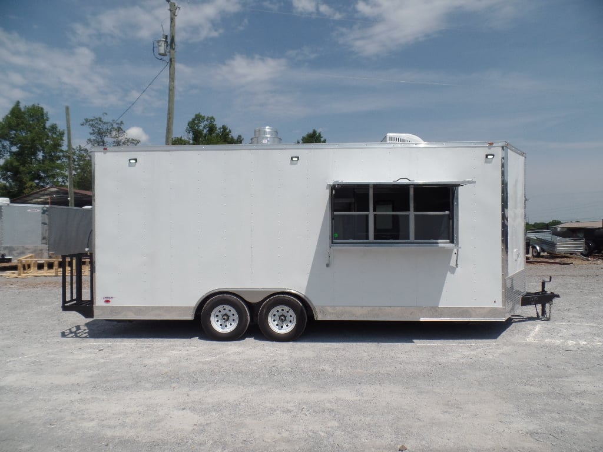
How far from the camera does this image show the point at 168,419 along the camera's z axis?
4.20 meters

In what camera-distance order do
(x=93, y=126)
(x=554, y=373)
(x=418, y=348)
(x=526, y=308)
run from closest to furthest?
(x=554, y=373), (x=418, y=348), (x=526, y=308), (x=93, y=126)

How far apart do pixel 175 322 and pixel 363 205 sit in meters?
4.30

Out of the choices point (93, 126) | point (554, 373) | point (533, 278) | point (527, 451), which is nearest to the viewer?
point (527, 451)

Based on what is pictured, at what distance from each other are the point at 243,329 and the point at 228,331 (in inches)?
9.6

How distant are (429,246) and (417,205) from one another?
646mm

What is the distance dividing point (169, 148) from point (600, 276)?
1450 centimetres

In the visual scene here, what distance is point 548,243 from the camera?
22.2 meters

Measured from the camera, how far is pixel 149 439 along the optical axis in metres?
3.80

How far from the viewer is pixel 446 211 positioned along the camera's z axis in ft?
21.8

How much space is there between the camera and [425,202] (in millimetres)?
6668

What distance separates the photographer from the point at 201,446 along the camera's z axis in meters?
3.67

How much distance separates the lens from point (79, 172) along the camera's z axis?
41.7 meters

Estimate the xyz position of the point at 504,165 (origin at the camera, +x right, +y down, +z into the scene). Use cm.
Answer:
(310, -92, 673)

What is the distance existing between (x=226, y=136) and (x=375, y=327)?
18.3 meters

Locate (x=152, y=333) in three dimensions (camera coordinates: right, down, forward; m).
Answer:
(-2.52, 1.83, 7.48)

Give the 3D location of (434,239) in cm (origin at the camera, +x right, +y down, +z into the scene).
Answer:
(201, 20, 666)

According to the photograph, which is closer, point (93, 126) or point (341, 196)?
point (341, 196)

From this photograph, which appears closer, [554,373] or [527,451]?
[527,451]

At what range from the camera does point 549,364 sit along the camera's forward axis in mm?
5711

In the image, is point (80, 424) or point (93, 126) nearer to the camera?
point (80, 424)

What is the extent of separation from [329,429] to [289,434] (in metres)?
0.37

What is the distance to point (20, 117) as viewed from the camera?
40.2m
